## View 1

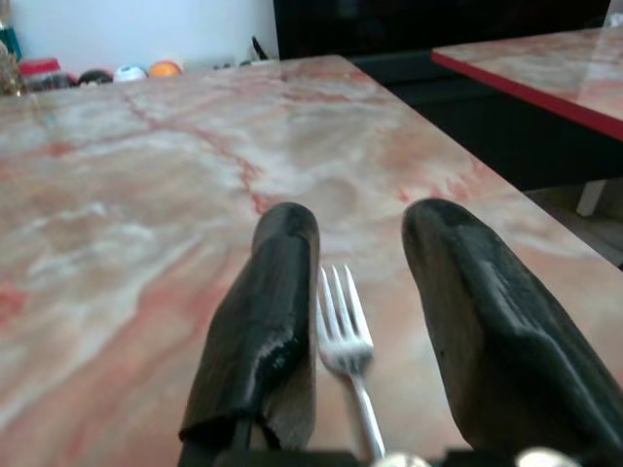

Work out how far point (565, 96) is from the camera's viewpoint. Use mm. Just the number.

355

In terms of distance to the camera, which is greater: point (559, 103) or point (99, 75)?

point (99, 75)

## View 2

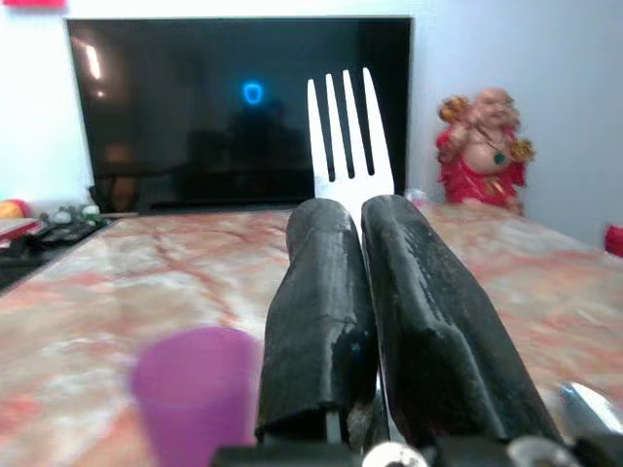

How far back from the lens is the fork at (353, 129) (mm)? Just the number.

135

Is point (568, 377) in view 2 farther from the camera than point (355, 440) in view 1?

Yes.

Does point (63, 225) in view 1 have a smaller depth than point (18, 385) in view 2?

Yes.

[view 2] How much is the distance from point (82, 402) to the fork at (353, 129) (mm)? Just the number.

293

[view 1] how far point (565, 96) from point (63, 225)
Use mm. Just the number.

431

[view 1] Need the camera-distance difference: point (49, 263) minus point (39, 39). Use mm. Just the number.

-623

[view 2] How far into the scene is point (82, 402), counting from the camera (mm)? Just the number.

292

